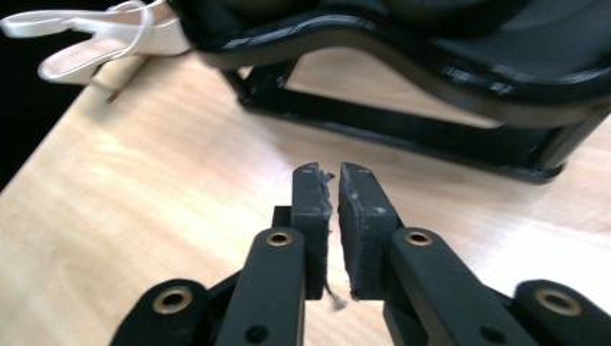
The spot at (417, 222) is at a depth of 22.3 cm.
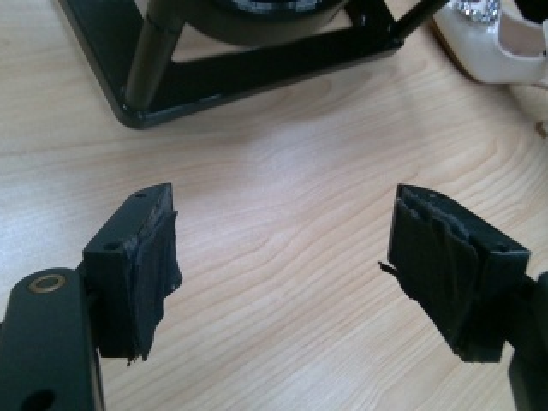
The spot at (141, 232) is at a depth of 7.7 cm.
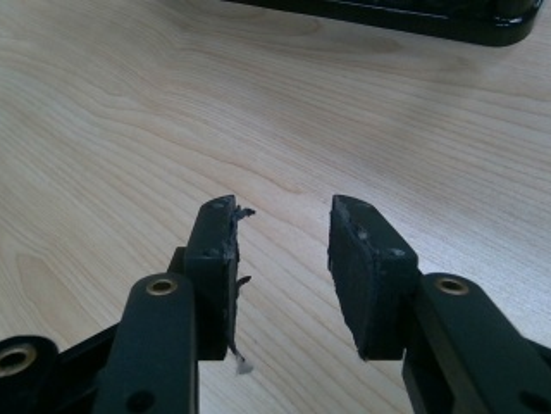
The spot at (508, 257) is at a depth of 15.3 cm.
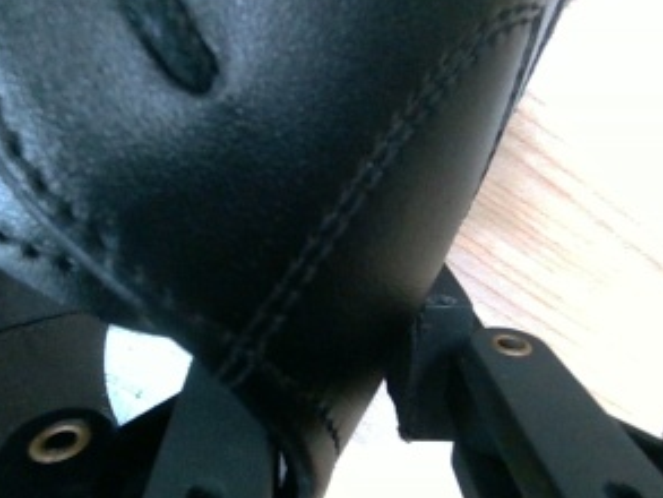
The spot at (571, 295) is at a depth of 12.2 cm.
